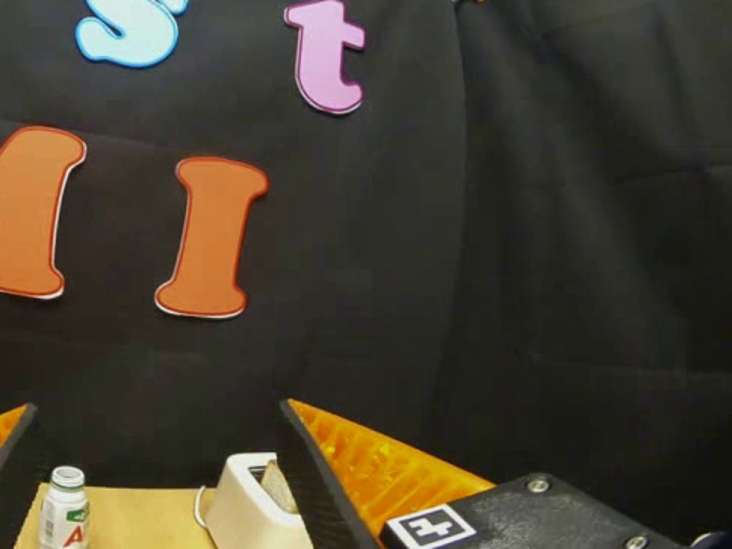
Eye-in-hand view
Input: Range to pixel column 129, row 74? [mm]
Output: Roughly 686 mm
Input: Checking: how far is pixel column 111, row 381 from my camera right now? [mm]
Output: Roughly 718 mm
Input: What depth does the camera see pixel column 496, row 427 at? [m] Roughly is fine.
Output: Roughly 0.95 m
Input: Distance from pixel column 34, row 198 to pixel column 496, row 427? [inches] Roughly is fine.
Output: Roughly 39 in
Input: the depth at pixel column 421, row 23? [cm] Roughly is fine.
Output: Roughly 112 cm
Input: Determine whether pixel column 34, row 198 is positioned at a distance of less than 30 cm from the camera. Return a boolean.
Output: False
